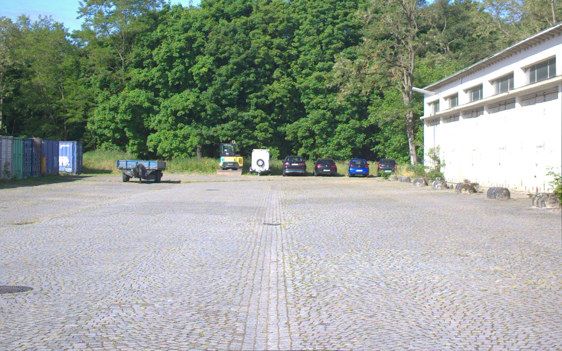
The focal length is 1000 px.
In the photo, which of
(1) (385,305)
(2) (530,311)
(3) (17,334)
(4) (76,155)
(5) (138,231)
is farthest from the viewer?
(4) (76,155)

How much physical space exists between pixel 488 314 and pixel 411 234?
1010 cm

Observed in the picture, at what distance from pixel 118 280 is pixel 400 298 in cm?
363

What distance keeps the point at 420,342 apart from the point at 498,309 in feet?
5.95

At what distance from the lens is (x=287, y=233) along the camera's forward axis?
2097cm

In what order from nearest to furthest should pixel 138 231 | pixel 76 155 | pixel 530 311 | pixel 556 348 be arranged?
pixel 556 348 < pixel 530 311 < pixel 138 231 < pixel 76 155

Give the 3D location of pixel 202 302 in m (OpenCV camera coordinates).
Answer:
(-0.80, 1.36, 10.52)

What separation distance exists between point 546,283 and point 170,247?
7.30 m

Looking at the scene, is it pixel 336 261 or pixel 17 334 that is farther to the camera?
pixel 336 261

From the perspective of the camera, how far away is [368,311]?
9.77 metres

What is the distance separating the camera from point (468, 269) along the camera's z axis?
13140 millimetres

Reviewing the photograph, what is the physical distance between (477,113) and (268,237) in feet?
103

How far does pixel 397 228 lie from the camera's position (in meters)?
21.3

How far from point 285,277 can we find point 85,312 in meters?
3.91

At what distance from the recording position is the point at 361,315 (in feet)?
31.7

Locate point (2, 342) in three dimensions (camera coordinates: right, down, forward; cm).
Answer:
(-220, 135, 797)

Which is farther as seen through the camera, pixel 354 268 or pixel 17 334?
pixel 354 268

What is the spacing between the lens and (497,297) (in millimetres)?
10611

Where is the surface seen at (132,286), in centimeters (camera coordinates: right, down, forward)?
(-170, 132, 1163)

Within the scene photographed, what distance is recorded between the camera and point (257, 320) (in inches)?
372

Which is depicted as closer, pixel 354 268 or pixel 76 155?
pixel 354 268

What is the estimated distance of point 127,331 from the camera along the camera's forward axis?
865cm

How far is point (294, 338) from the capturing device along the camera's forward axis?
8599 mm
